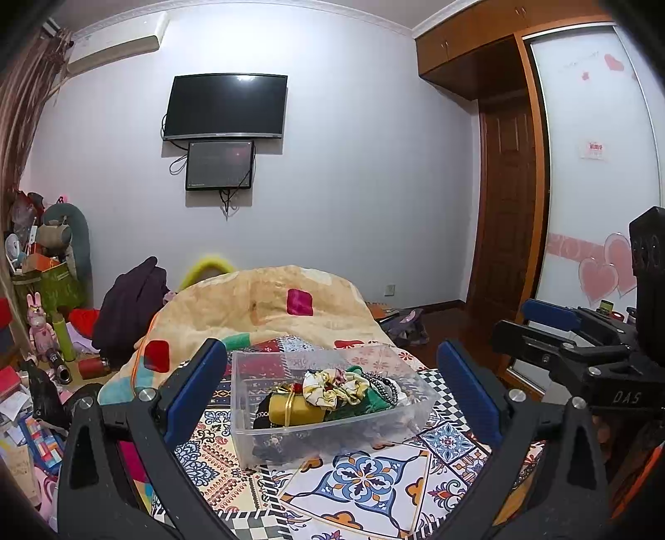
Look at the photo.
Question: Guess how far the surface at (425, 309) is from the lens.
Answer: Maybe 2.14 m.

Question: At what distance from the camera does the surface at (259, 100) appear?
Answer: Somewhere near 1.24 m.

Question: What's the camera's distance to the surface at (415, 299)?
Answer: I'd say 2.09 m.

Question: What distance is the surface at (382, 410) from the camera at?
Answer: 0.28 m, roughly.

